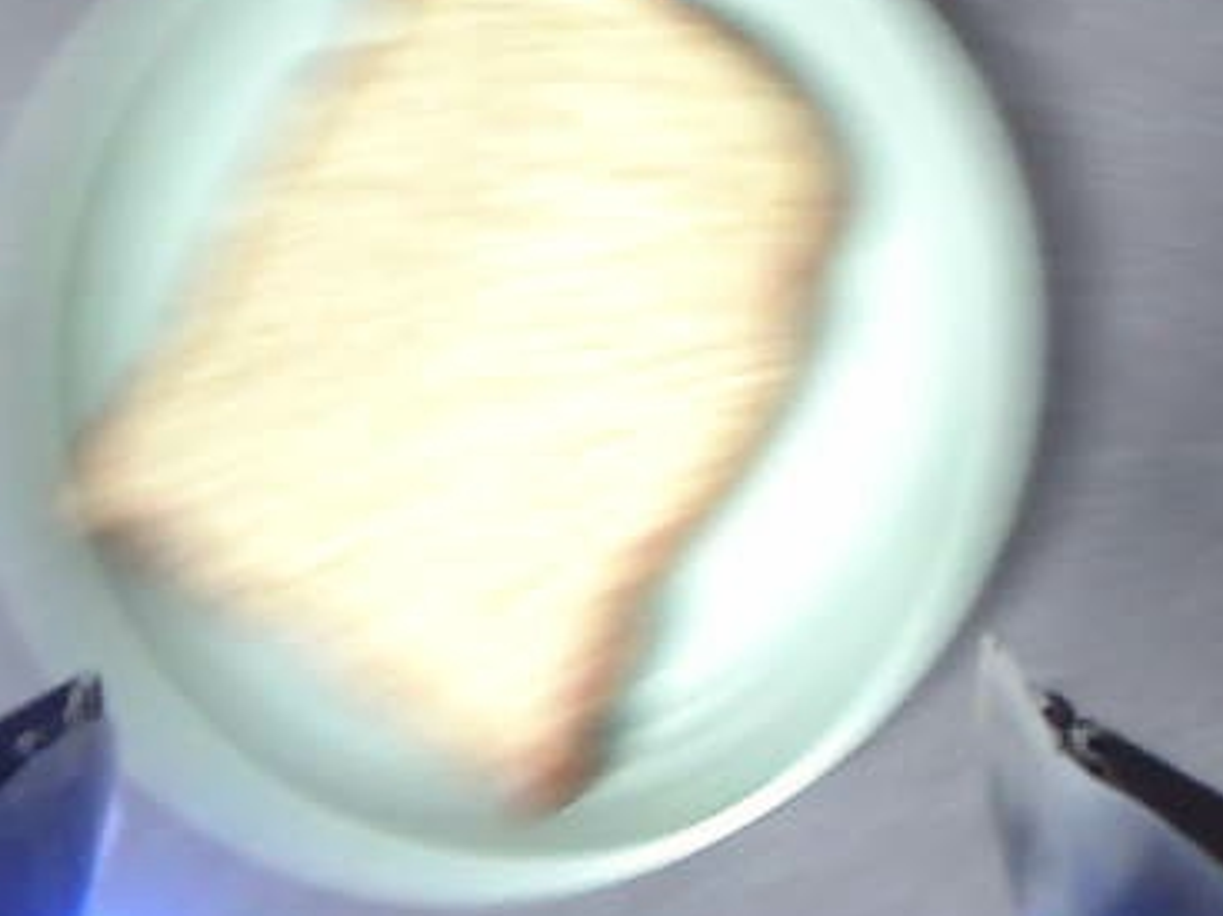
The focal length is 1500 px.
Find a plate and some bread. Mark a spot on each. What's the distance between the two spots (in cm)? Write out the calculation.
Plate: pixel (838, 571), depth ~ 27.1 cm
Bread: pixel (481, 348), depth ~ 27.9 cm
Difference in the image plane ~ 7.7 cm
Depth difference = 27.9 - 27.1 = 0.8 cm
Straight-line distance = sqrt(difference in the image plane**2 + depth difference**2) = sqrt(7.7**2 + 0.8**2) = 7.7 cm
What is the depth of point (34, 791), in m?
0.09
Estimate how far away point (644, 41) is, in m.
0.28
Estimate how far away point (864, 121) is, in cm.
26.9
